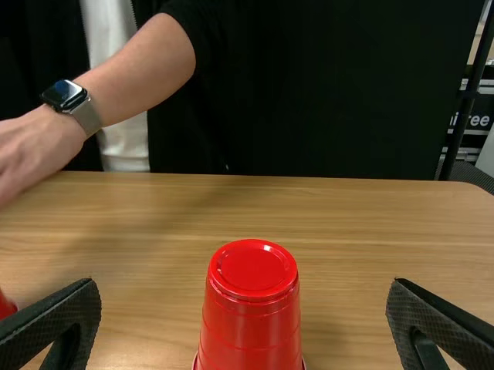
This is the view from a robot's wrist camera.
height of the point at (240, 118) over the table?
about 10.4 centimeters
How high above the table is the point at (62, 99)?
about 20.0 centimeters
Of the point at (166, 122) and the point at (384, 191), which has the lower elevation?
the point at (384, 191)
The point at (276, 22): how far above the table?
about 29.4 centimeters
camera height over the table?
about 25.8 centimeters
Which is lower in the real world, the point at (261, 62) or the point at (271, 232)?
the point at (271, 232)
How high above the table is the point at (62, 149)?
about 15.4 centimeters
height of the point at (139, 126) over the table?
about 9.4 centimeters
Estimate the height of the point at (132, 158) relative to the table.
about 2.3 centimeters
